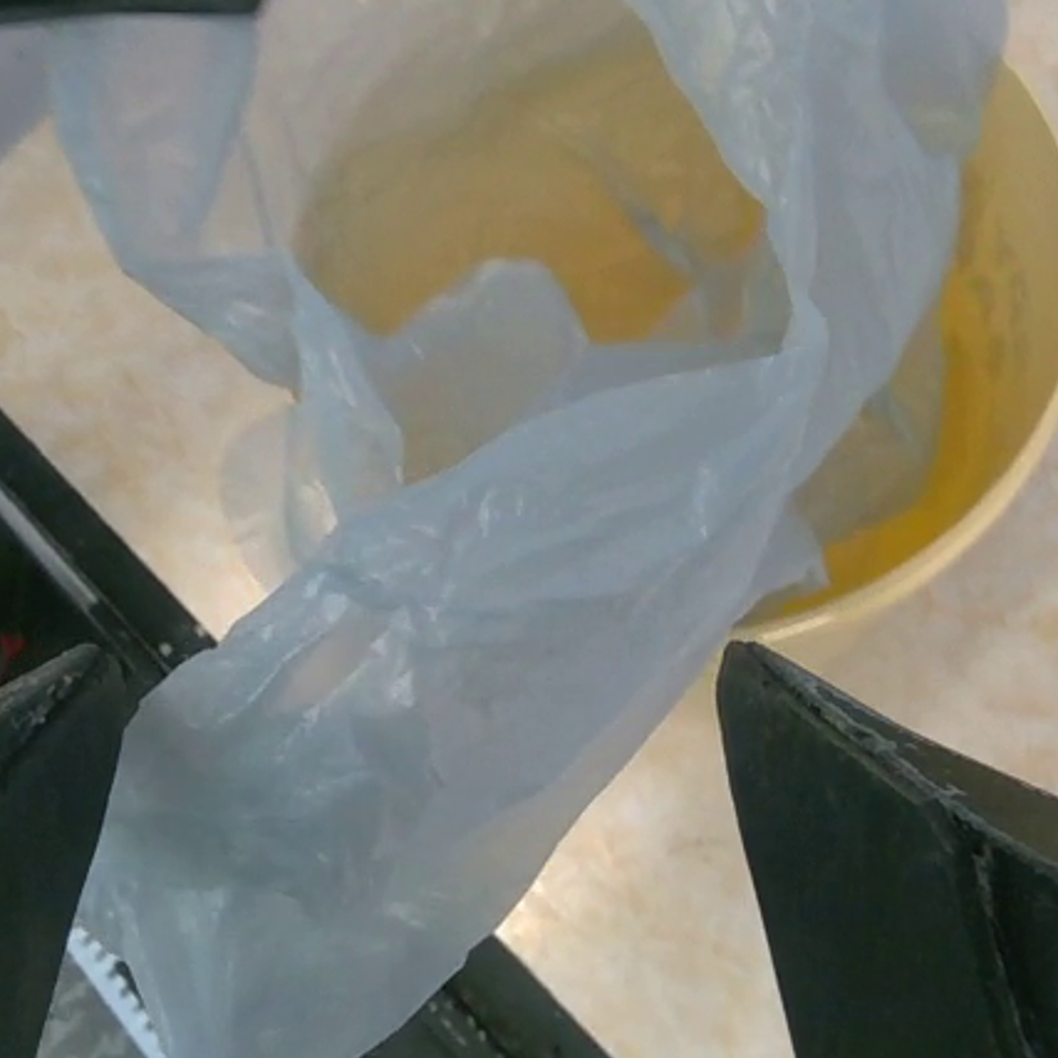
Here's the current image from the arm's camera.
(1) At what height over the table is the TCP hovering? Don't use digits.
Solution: Thirty-eight centimetres
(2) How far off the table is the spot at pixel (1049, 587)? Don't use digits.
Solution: Zero centimetres
